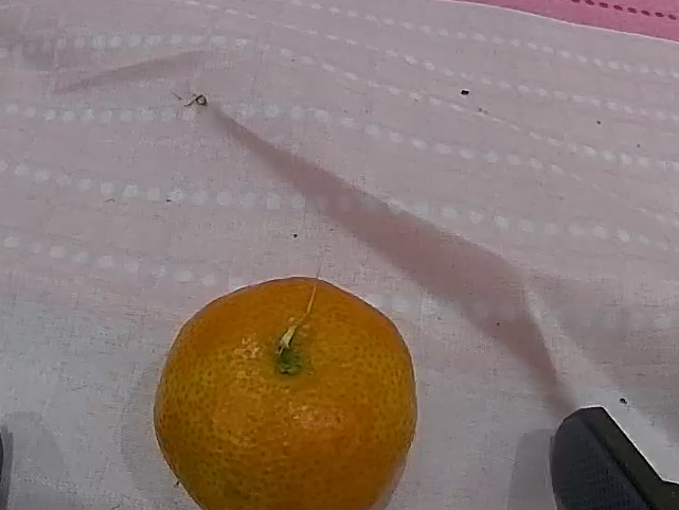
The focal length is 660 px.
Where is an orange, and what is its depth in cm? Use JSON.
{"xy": [287, 409], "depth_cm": 9.0}
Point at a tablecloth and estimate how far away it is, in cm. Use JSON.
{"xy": [593, 180], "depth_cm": 14.6}
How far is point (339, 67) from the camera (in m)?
0.165
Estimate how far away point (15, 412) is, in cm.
11.2
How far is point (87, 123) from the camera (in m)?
0.152
